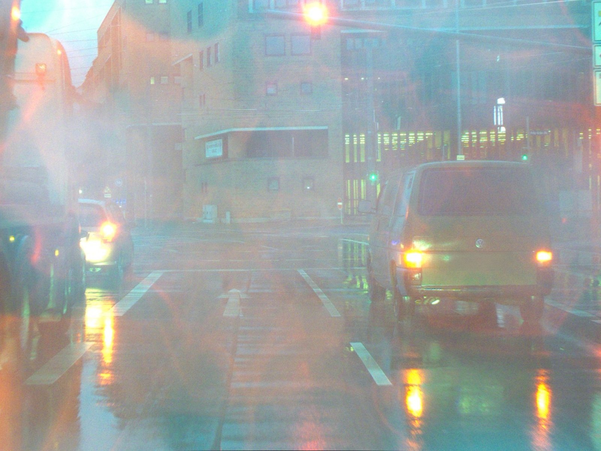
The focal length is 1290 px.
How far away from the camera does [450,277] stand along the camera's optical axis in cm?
1447

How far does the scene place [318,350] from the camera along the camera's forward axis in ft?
47.4

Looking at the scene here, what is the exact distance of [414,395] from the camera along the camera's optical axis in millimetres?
14513

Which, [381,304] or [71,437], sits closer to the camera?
[71,437]

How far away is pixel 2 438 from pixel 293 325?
6681mm

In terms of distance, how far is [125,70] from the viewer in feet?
30.7

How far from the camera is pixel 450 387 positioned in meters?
14.4

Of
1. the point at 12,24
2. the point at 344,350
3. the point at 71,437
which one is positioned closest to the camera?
the point at 71,437

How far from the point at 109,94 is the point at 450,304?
21.5ft

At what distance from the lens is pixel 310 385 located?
14.5 metres

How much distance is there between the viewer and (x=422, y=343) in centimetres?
1442

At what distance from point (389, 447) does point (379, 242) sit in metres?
2.28

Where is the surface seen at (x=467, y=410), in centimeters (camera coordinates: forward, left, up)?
(1451, -187, -206)

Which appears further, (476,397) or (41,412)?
(476,397)

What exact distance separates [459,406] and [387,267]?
5.64 feet

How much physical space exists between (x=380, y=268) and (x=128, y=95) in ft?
19.0

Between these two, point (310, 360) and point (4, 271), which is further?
point (310, 360)

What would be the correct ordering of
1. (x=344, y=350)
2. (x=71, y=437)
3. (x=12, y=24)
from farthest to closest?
1. (x=344, y=350)
2. (x=12, y=24)
3. (x=71, y=437)

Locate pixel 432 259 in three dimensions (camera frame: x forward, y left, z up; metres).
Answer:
(14.59, -1.49, -0.39)

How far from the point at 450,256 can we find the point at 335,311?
1.43 metres

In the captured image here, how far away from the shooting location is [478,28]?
36040 mm

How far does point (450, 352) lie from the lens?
14449 mm

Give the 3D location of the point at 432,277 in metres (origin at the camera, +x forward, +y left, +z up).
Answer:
(14.43, -1.48, -0.58)
